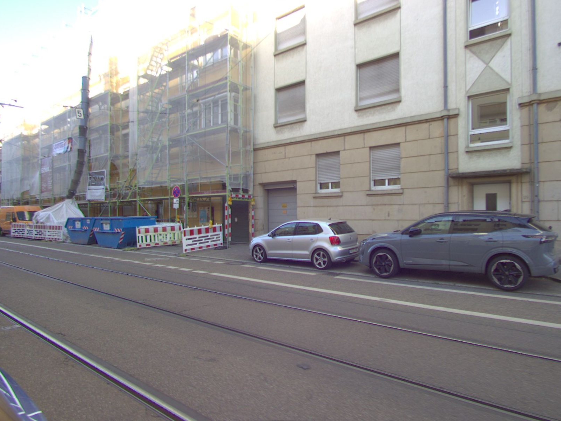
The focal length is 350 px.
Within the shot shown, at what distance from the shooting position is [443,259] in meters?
7.96

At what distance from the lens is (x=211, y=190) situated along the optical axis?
62.2 feet

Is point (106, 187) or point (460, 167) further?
point (106, 187)

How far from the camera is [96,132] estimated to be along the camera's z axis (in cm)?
2504

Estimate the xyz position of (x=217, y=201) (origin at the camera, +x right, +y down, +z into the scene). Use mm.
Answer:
(-3369, -470, 18734)

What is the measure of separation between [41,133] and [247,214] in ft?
80.7

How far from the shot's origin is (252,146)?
16.8 metres

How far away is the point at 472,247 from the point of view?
7522 mm

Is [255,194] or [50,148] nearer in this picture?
[255,194]

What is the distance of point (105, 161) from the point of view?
2294 cm

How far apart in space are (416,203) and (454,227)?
4396 millimetres

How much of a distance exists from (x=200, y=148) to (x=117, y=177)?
36.1 ft

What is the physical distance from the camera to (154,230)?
55.3ft

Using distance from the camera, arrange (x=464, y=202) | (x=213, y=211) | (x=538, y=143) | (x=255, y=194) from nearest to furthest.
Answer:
(x=538, y=143) < (x=464, y=202) < (x=255, y=194) < (x=213, y=211)

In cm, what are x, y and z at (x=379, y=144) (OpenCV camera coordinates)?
(367, -240, 1294)

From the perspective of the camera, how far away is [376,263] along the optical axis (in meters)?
9.00

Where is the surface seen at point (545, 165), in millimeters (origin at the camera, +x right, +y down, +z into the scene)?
(7497, -1240, 9815)

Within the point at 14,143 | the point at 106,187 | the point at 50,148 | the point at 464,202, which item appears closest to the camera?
the point at 464,202

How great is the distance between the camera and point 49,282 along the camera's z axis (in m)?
8.06

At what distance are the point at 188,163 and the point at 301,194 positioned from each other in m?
8.31

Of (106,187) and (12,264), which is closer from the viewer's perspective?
(12,264)

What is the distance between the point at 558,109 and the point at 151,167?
17.8m

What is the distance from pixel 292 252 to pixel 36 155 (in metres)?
34.0
